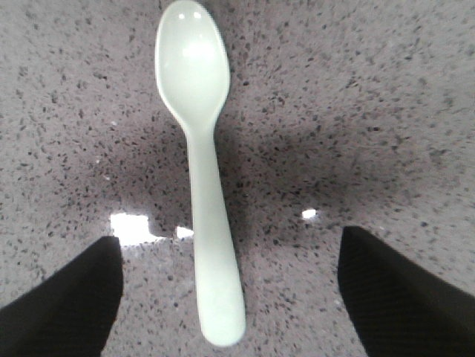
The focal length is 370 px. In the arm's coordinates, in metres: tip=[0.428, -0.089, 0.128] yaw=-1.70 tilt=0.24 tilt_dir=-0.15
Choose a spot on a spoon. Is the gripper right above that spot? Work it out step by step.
Spoon: at (191, 66)
Going straight down, the gripper lands at: (227, 215)
Offset right in the picture ≈ -0.016 m
Offset up in the picture ≈ 0.066 m
Picture right, in the arm's axes = (cos(yaw), sin(yaw)) = (cos(-1.70), sin(-1.70)) = (-0.129, -0.992)
Picture up, in the arm's axes = (-sin(yaw), cos(yaw)) = (0.992, -0.129)
Move = offset right * picture right + offset up * picture up = -0.016 * (-0.129, -0.992) + 0.066 * (0.992, -0.129) = (0.068, 0.007) m
Goal = tip + move = (0.428, -0.089) + (0.068, 0.007) = (0.496, -0.082) m
Length of the move = sqrt(0.068^2 + 0.007^2) = 0.068 m
Lined up (within 0.02 m)? 0.068 >= 0.02, so no
